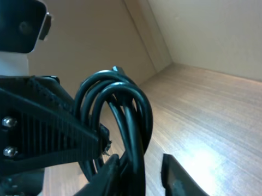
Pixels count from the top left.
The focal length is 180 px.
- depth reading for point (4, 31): 12.2 cm
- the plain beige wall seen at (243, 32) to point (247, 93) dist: 18.3 cm
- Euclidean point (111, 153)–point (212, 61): 52.2 cm
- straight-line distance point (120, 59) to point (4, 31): 76.9 cm
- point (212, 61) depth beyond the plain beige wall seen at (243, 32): 19.6 cm
